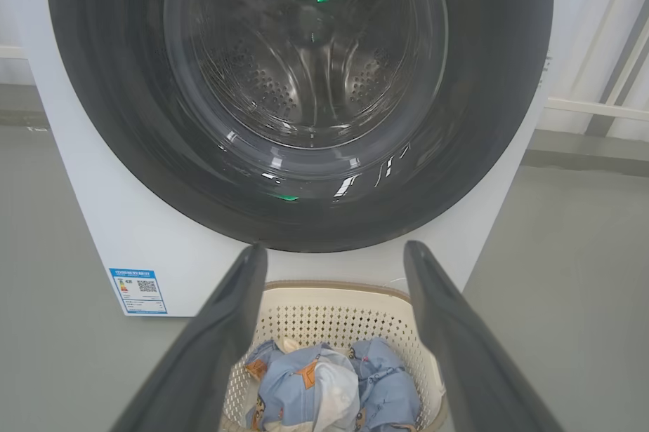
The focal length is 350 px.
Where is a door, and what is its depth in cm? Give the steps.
Pixel: (480, 158)
Edge pixels: (79, 99), (532, 99)
Size in pixels = 532 - 79 = 453 px
Physical size ≈ 47.4 cm
Distance = focal length · physical size / size in pixels = 350 · 47.4 / 453 = 36.6 cm
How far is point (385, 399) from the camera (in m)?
0.434
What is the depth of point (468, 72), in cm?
36.4
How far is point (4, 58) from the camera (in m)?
1.104
